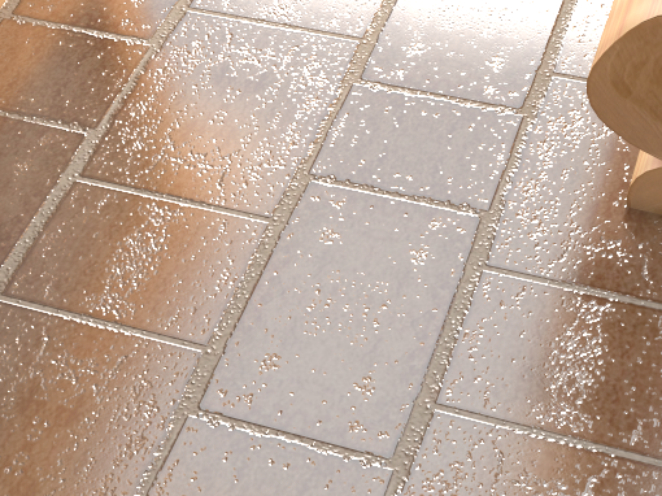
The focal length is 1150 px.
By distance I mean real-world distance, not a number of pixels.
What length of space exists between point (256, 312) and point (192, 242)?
0.21 meters

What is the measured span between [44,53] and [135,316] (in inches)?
30.0

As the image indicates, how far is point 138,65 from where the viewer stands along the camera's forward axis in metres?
2.48

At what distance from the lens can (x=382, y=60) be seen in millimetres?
2413

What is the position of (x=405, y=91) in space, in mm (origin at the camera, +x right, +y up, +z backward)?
(152, 317, -2347)

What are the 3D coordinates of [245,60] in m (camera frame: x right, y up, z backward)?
(-0.18, 0.39, -2.45)

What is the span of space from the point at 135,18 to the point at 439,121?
29.3 inches

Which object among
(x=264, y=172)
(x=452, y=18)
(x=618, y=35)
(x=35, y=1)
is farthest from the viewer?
(x=35, y=1)

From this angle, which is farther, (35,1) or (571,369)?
(35,1)

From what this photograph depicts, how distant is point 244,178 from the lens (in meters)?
2.24

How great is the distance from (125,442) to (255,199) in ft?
1.80

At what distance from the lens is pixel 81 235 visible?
7.18ft

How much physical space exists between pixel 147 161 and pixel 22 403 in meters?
0.57

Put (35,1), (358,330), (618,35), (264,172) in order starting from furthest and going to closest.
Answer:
(35,1) > (264,172) > (358,330) > (618,35)

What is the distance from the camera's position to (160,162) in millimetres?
2288

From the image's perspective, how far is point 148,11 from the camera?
259cm

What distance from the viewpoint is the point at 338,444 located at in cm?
185

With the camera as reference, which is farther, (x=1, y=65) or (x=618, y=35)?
(x=1, y=65)

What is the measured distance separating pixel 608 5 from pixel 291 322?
1.03m

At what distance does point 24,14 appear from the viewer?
2618 millimetres

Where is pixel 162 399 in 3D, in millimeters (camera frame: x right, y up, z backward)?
(-281, -254, -1938)

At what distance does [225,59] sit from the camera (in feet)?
8.08

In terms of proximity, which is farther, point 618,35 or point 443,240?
point 443,240
